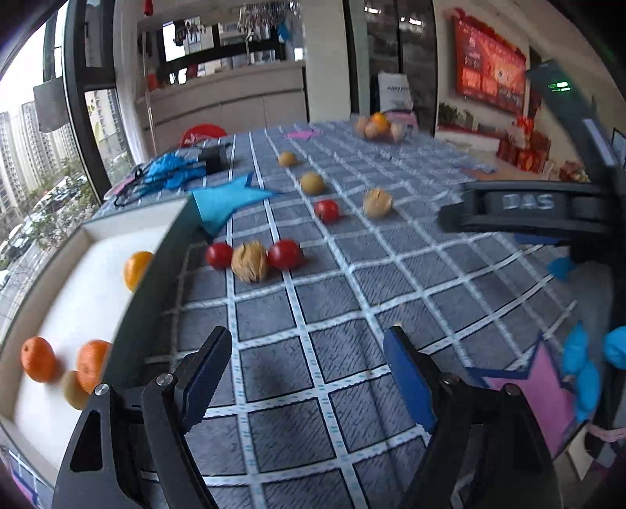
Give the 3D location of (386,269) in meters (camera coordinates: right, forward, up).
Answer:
(0.058, 0.170, -0.002)

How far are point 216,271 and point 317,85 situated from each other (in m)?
1.572

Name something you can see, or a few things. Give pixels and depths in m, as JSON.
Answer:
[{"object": "checked cloth", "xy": [332, 352], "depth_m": 0.127}, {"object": "white tray", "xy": [117, 231], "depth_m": 0.240}]

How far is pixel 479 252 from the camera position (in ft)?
0.575

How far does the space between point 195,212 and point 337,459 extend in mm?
246

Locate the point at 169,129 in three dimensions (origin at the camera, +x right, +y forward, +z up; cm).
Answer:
(-89.8, 118.8, 89.4)

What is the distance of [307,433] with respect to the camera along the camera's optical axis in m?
0.094

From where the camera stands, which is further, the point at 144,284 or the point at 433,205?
the point at 433,205

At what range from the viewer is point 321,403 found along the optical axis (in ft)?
0.347

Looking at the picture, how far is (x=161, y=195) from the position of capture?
0.327 m

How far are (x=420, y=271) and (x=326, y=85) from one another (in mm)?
1585

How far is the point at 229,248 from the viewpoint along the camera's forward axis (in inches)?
7.15

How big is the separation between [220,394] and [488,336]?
6.52 inches

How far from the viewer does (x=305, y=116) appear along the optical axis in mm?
1435

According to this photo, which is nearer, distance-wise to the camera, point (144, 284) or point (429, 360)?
point (429, 360)

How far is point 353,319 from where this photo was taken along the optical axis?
14.1 centimetres

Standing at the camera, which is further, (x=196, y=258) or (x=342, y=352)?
(x=196, y=258)

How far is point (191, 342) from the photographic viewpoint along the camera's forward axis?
0.448 ft
